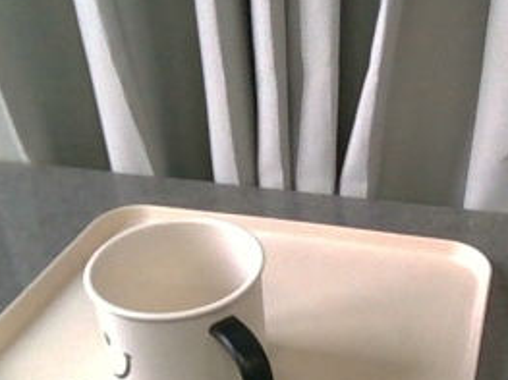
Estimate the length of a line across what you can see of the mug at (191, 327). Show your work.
Actual span ≈ 8.3 cm
Edge pixels: (103, 335), (263, 321)
Span in the image = sqrt((263 - 103)^2 + (335 - 321)^2) = 161 px
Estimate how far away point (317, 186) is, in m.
0.666
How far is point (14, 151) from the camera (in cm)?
72.3
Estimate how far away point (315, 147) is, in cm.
64.2
